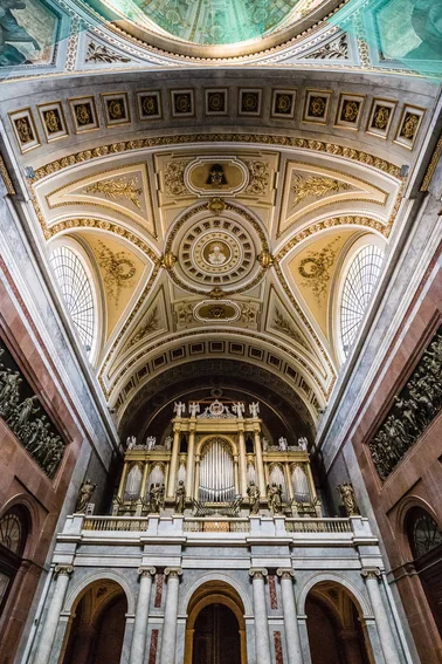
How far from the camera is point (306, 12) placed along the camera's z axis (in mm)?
9983

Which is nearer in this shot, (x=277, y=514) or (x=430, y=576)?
(x=430, y=576)

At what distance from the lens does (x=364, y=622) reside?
925cm

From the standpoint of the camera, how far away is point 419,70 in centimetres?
746

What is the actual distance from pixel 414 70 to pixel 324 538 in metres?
11.6

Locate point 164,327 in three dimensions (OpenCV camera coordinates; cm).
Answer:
(-254, -20, 1674)

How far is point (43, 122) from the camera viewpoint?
8.83 m

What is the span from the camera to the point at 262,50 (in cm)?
1015

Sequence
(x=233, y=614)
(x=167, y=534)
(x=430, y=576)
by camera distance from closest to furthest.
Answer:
(x=430, y=576)
(x=167, y=534)
(x=233, y=614)

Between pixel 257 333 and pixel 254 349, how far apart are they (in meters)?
1.19

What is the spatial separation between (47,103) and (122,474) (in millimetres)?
12456

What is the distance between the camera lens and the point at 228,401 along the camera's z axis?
1894 cm

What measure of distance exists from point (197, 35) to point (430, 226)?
889 centimetres

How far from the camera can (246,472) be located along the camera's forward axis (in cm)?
1453

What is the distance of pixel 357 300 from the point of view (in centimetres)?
1338

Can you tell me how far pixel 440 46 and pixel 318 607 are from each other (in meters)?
15.9

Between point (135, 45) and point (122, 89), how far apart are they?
1.29 metres

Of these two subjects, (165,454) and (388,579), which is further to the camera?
(165,454)

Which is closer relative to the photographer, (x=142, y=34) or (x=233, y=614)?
(x=142, y=34)

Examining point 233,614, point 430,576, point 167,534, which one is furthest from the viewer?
point 233,614

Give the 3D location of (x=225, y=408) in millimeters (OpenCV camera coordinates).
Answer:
(189, 3574, 17590)

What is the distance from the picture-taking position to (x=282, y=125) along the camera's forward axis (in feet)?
35.2

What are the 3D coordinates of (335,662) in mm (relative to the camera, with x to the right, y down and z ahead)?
(3666, 10613, 12007)
